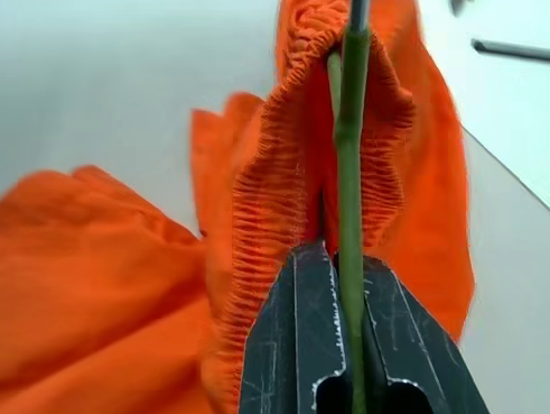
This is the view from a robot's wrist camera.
Between the spot at (382, 183) and the spot at (129, 347), the nearer to the camera turns out to be the spot at (382, 183).
The depth gap between the spot at (245, 378) and the farther spot at (57, 232) is 0.17 metres.
